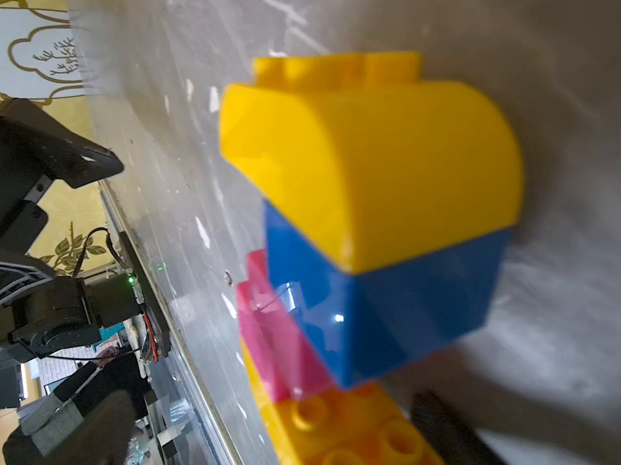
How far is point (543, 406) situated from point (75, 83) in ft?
2.012

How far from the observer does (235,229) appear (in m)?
0.154

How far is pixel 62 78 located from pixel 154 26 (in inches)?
16.78

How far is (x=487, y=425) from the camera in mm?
79

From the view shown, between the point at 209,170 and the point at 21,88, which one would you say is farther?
the point at 21,88

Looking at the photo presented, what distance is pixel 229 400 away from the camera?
26.6 centimetres

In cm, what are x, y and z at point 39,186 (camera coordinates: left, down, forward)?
(18.9, -3.0, 20.5)

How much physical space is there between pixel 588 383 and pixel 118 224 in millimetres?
569

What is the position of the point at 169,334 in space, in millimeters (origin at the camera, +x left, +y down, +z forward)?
(184, 124, 410)

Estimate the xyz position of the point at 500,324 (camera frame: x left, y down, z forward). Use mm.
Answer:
(-35, 16, 68)

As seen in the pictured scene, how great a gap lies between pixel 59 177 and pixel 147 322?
26.4 centimetres

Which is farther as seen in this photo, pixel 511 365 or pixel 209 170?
pixel 209 170

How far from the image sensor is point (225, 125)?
68 millimetres

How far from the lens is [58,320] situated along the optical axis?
0.354 metres

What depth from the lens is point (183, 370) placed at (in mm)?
401

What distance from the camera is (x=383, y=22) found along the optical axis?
64 mm

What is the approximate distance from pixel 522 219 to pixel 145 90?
22.2cm

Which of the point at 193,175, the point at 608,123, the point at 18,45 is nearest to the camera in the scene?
the point at 608,123

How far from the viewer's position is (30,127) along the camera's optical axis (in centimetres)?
17.8

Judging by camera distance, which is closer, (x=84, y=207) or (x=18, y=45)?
(x=18, y=45)

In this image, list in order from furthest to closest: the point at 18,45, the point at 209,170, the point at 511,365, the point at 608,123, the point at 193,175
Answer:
the point at 18,45
the point at 193,175
the point at 209,170
the point at 511,365
the point at 608,123

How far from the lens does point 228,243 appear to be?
0.167m
